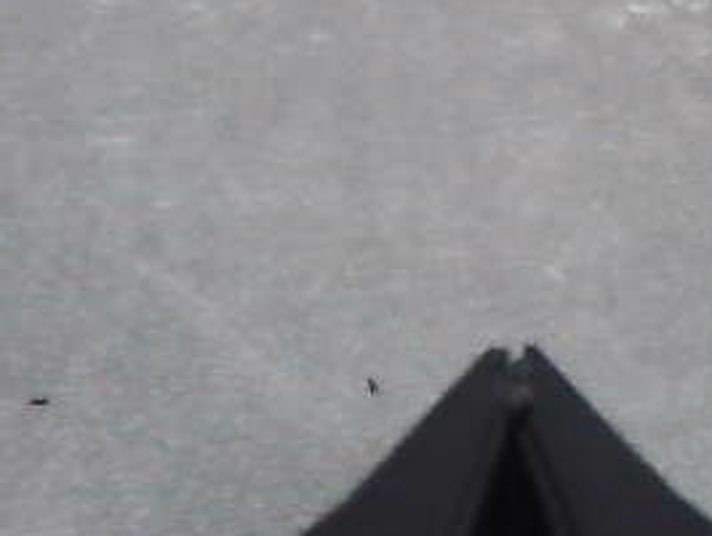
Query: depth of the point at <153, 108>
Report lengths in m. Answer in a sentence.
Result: From the lens, the point at <153, 108> is about 0.371 m away.
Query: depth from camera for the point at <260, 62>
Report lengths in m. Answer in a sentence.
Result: Looking through the camera, the point at <260, 62> is about 0.389 m away.
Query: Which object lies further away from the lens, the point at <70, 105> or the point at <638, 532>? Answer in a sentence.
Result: Of the pair the point at <70, 105> and the point at <638, 532>, the one farther out is the point at <70, 105>.
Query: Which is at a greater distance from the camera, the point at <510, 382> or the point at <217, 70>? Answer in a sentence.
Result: Out of the point at <510, 382> and the point at <217, 70>, the one further from the camera is the point at <217, 70>.
